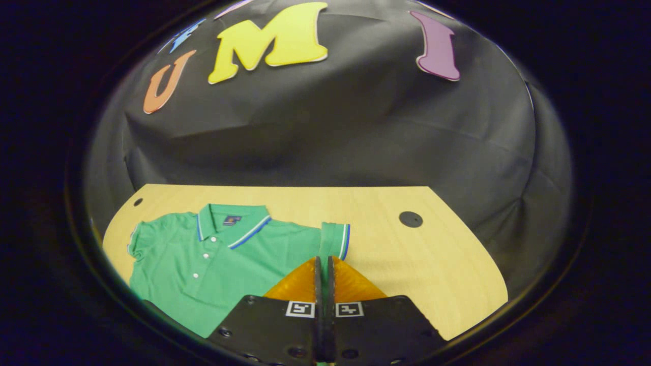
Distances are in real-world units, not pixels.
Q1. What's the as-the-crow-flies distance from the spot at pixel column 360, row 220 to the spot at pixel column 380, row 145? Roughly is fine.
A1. Approximately 22 cm.

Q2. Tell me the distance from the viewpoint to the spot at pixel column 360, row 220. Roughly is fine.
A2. Approximately 31 cm.

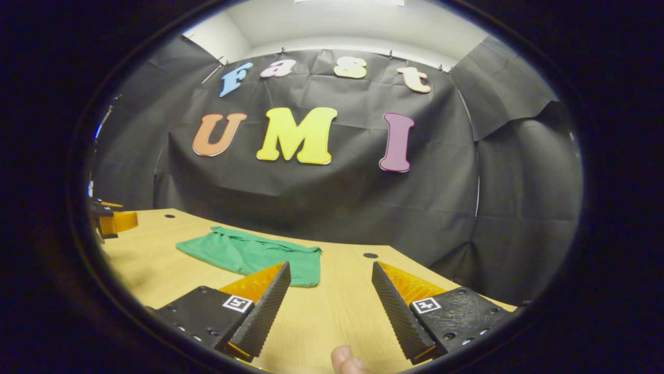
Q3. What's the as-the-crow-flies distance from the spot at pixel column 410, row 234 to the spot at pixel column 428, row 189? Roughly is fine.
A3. Approximately 24 cm.

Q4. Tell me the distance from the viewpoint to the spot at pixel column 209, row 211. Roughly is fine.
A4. Approximately 65 cm.

